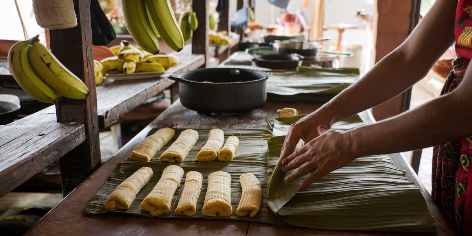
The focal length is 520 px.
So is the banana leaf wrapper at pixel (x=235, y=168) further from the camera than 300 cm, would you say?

No.

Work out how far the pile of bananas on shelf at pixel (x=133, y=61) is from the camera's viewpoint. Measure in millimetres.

~2086 mm.

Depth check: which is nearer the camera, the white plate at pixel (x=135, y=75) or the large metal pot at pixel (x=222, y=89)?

The large metal pot.

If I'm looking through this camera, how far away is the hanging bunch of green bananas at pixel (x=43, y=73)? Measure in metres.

~1.198 m.

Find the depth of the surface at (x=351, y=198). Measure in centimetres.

~126.6 cm.

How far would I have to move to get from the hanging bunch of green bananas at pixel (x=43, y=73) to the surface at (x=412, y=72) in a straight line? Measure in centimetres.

~94.2 cm.

